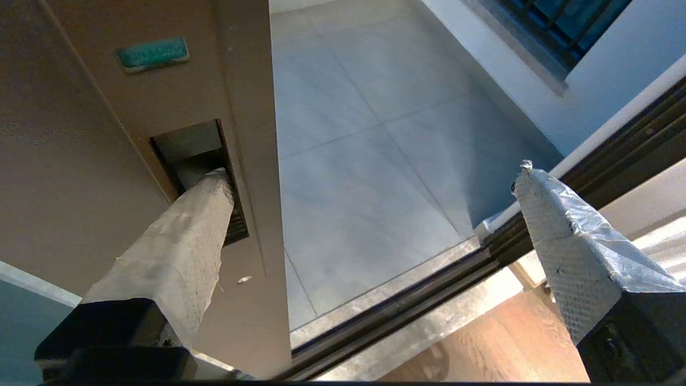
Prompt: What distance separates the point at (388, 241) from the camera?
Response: Along the camera's viewing axis, the point at (388, 241) is 1.280 m out.

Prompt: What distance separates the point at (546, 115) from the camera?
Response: Along the camera's viewing axis, the point at (546, 115) is 1.500 m out.

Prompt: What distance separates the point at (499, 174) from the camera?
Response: Along the camera's viewing axis, the point at (499, 174) is 1.482 m out.

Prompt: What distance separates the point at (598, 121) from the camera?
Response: Along the camera's viewing axis, the point at (598, 121) is 1.325 m out.

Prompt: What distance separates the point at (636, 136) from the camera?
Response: Along the camera's viewing axis, the point at (636, 136) is 0.729 m out.

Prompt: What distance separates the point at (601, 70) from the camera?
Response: Along the camera's viewing axis, the point at (601, 70) is 1.249 m out.

